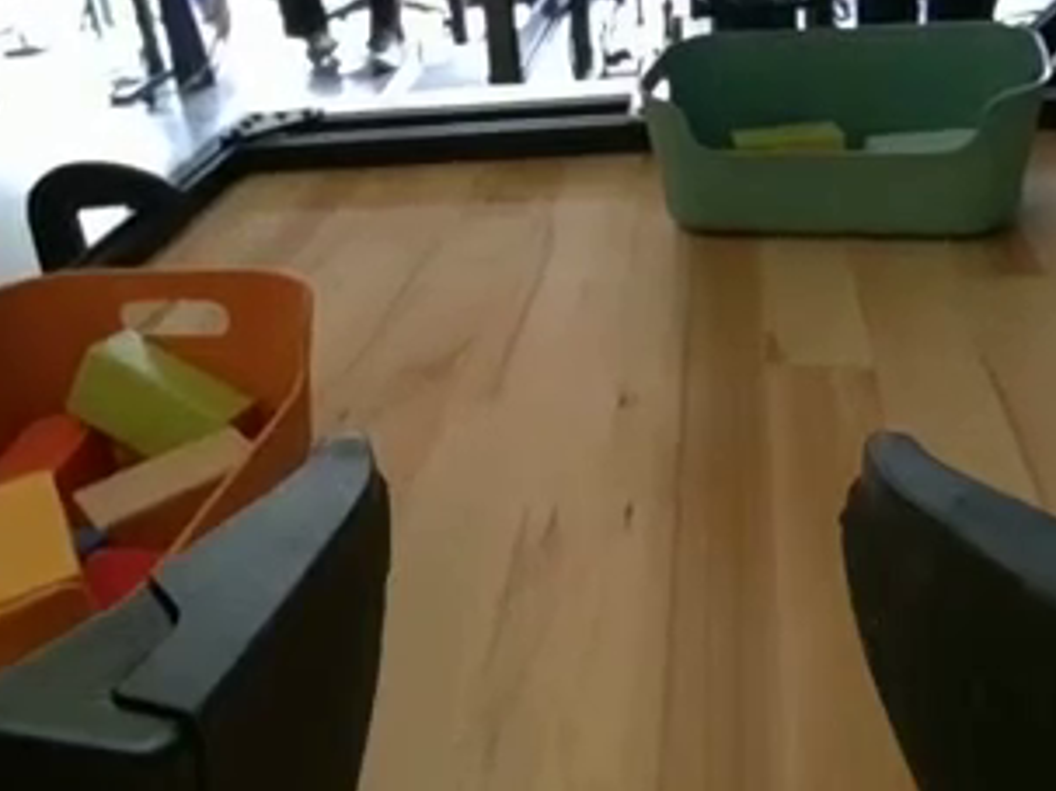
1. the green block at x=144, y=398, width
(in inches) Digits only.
1.4
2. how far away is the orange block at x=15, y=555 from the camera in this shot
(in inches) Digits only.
11.9
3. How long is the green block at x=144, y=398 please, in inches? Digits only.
2.1
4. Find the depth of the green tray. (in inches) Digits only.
21.4
